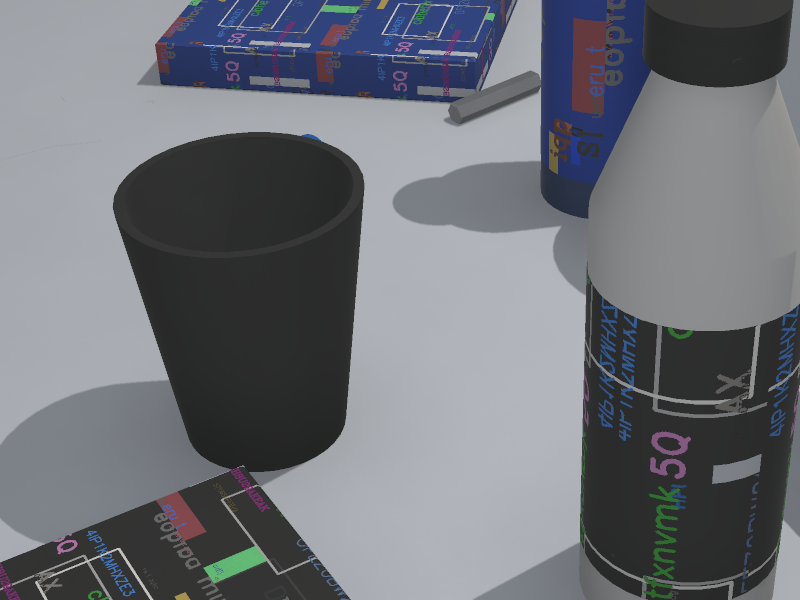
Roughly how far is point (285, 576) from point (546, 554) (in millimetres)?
79

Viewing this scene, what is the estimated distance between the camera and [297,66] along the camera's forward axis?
64.9cm

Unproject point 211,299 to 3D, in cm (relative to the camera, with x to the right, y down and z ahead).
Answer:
(-5.0, 0.0, 40.5)

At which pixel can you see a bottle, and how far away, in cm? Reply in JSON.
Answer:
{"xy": [694, 315], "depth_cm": 32.8}

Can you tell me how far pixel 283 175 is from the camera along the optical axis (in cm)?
45.4

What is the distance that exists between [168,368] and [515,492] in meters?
0.106

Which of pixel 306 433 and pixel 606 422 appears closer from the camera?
pixel 606 422

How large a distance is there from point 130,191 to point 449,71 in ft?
0.772

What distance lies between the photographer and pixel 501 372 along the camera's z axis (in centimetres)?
48.4

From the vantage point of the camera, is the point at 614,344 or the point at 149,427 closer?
the point at 614,344

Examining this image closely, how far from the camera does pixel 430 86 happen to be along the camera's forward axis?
0.640 metres

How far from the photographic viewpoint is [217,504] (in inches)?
15.64

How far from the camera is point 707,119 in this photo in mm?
314

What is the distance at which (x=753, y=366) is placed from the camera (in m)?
0.337

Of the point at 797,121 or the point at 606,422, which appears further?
the point at 797,121

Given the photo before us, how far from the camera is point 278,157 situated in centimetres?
45.2

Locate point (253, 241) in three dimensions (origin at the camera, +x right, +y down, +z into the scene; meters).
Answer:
(-0.045, -0.018, 0.465)

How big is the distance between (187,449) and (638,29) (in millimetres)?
208
